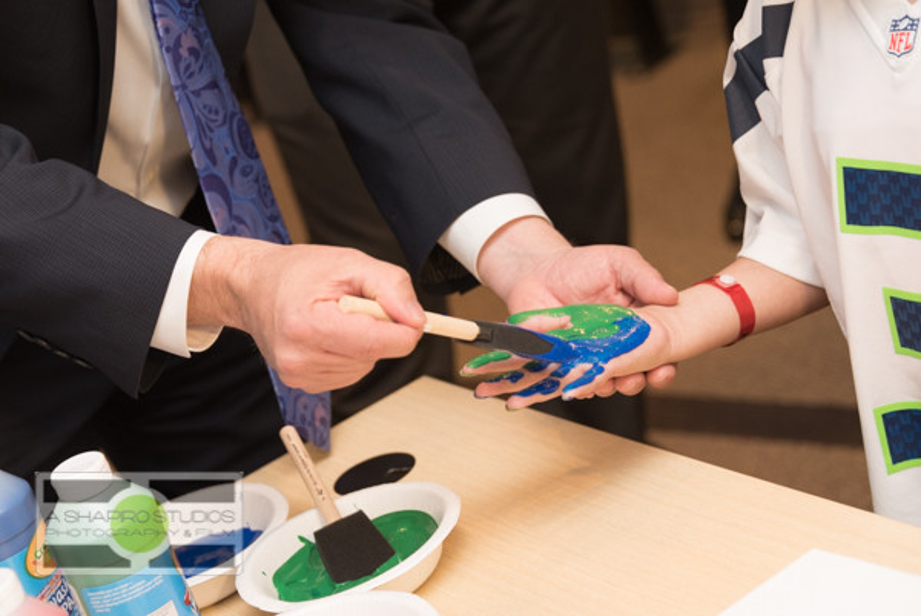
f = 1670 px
1. Okay, the white shirt cuff at (178, 306) versus the white container lid at (82, 476): which one's closer to the camera? Reply in plain English.
The white container lid, it seems.
2. Okay, the foam paintbrush at (475, 332) versus the red wristband: which one's closer to the camera? Reply in plain English.
The foam paintbrush, it seems.
3. Not the length, the width: how wide is the white container lid at (82, 476)? Reply in plain English.
Maybe 34 mm.
4. How long would a straight line from the white bowl at (252, 516) to the foam paintbrush at (475, 332) be? Reply in plain English.
Straight line: 249 mm.
5. How long is the foam paintbrush at (475, 332) please? Reply in plain English.
It comes to about 155 mm.
